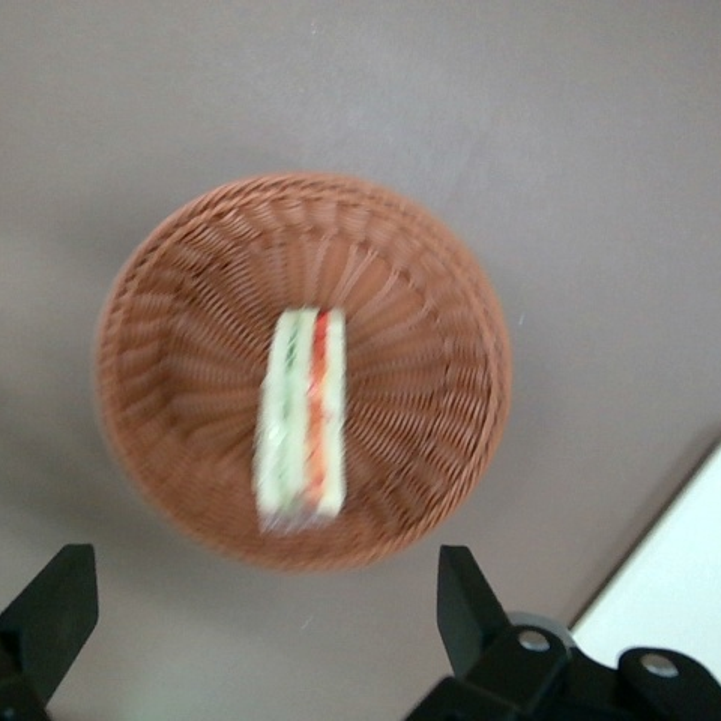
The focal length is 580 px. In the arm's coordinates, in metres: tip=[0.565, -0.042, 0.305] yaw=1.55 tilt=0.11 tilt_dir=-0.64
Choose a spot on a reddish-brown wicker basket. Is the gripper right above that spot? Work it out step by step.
Reddish-brown wicker basket: at (266, 247)
Where the gripper would land: (317, 355)
Error right in the picture ≈ -0.039 m
Error up in the picture ≈ 0.070 m
Picture right, in the arm's axes = (cos(yaw), sin(yaw)) = (cos(1.55), sin(1.55)) = (0.021, 1.000)
Picture up, in the arm's axes = (-sin(yaw), cos(yaw)) = (-1.000, 0.021)
Move = error right × picture right + error up × picture up = -0.039 × (0.021, 1.000) + 0.070 × (-1.000, 0.021) = (-0.071, -0.038) m
New position = tip + move = (0.565, -0.042) + (-0.071, -0.038) = (0.494, -0.080) m
Distance to move = √((-0.071)² + (-0.038)²) = 0.081 m
Lined up (within 0.02 m)? 0.081 ≥ 0.02, so no
